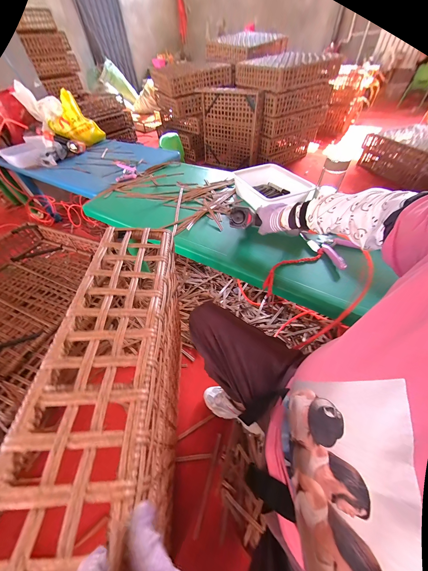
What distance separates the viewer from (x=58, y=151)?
1165mm

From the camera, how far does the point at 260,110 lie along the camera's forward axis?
162.0 centimetres

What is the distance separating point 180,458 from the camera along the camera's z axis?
2.160 feet

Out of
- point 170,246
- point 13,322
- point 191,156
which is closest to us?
point 170,246

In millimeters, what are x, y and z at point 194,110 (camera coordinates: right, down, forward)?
(-185, -1692, 1924)

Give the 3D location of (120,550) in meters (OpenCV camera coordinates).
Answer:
(-0.073, 0.208, 0.156)

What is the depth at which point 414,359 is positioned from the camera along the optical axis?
0.158 meters

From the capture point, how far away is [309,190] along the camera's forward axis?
0.670 meters

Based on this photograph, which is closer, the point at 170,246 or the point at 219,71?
the point at 170,246

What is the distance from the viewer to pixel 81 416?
208mm

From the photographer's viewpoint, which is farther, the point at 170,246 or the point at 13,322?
the point at 13,322

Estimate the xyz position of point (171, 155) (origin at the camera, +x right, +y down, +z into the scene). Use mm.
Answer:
(-255, -783, 1194)

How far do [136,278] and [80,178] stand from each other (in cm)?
101.1

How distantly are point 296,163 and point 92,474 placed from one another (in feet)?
8.692

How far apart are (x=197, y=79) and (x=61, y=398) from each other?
2471 millimetres

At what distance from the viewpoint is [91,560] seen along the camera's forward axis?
0.139 meters

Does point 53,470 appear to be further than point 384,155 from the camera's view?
No

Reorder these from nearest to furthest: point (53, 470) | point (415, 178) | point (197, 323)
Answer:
1. point (53, 470)
2. point (197, 323)
3. point (415, 178)

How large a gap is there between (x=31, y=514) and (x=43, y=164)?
1.508m

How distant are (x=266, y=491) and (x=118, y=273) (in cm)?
41.3

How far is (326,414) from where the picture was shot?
0.208 metres

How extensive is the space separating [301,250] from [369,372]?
17.36 inches

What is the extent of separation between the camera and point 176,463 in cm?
65.0
